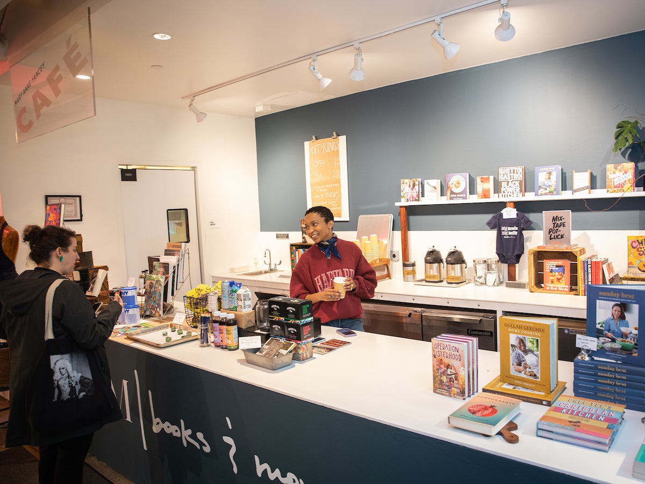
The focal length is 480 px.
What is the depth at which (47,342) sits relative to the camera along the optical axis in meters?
2.04

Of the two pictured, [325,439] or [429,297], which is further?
[429,297]

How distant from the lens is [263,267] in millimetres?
6105

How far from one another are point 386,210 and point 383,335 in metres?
2.46

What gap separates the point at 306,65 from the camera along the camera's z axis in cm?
391

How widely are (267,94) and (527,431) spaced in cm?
411

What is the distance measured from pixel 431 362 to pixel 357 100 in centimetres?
350

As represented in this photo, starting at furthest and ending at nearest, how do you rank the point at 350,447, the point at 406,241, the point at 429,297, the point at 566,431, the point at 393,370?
1. the point at 406,241
2. the point at 429,297
3. the point at 393,370
4. the point at 350,447
5. the point at 566,431

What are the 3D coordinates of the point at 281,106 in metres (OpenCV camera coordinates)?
(-0.46, -1.55, 5.46)

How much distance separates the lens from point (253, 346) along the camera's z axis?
234 cm

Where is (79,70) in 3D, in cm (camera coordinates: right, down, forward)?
(-115, -81, 227)

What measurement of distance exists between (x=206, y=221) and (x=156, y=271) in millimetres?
2173

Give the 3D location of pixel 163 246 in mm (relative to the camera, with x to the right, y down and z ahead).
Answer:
(-1745, 44, 5234)

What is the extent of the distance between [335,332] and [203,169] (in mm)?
3370

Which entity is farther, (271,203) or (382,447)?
(271,203)

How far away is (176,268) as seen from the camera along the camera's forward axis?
11.3ft

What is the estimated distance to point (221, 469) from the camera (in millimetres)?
2221

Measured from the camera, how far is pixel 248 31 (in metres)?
3.13

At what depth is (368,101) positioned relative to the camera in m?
4.94

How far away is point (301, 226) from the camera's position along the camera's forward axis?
18.8 feet

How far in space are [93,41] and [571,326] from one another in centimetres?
367

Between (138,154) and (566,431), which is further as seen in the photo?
(138,154)

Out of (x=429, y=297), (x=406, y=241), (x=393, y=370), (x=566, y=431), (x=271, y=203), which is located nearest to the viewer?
(x=566, y=431)
